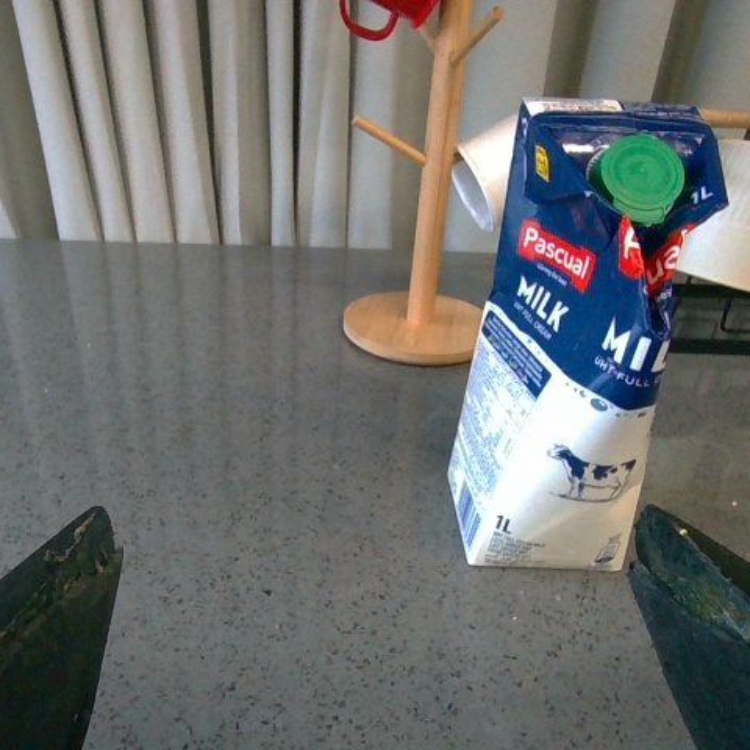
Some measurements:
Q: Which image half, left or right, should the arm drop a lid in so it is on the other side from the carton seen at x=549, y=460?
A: left
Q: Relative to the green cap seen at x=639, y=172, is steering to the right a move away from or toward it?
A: toward
